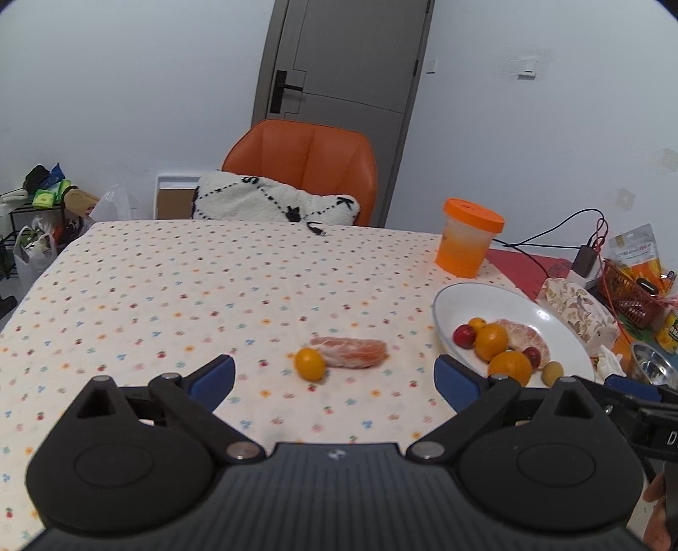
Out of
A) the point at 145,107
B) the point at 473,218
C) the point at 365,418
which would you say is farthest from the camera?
the point at 145,107

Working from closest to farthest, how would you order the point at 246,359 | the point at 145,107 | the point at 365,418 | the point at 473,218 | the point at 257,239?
the point at 365,418 → the point at 246,359 → the point at 473,218 → the point at 257,239 → the point at 145,107

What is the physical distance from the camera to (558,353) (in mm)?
305

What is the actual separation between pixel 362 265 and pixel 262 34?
150.9cm

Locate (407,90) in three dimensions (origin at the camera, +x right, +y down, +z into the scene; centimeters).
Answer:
(41.1, -112.4, 156.4)

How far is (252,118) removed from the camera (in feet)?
4.733

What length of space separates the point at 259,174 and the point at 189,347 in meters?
0.781

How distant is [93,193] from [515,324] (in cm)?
194.8

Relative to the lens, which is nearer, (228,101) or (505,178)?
(505,178)

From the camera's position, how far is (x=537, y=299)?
446mm

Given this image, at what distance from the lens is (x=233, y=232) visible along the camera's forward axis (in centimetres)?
46.7

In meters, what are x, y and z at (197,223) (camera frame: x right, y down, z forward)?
(-0.228, -0.098, 0.475)

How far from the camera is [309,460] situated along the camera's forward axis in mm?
56

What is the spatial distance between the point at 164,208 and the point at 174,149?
0.321 m

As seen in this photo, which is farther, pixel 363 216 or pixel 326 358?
pixel 363 216

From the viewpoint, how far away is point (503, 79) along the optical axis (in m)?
0.961

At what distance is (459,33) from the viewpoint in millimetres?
1141

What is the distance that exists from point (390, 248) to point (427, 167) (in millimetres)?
1219

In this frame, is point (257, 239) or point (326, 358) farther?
point (257, 239)

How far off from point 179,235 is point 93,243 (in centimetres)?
13.9

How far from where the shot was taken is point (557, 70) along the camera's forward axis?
706mm

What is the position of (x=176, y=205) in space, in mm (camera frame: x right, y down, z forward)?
(-829, -401, 1456)

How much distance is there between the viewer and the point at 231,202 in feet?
2.649
